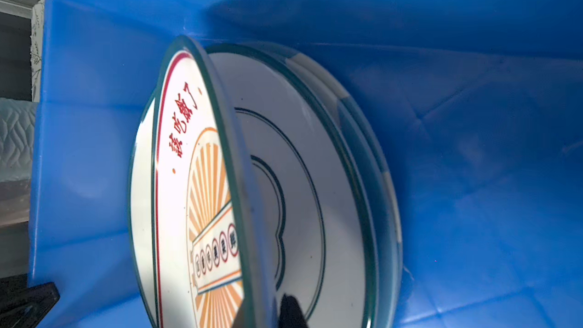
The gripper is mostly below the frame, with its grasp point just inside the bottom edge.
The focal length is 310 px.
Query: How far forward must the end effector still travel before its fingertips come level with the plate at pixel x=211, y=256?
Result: About 6.4 cm.
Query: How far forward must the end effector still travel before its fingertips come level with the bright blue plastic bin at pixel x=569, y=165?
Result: About 3.1 cm.
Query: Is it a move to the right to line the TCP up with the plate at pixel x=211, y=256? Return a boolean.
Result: false
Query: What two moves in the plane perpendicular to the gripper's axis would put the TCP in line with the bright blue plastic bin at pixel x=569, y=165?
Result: The gripper should go 10.8 cm right and 3.0 cm up.
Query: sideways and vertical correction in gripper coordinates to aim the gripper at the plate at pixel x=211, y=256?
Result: The in-plane displacement from the gripper axis to the plate at pixel x=211, y=256 amounts to 3.1 cm left and 4.4 cm down.
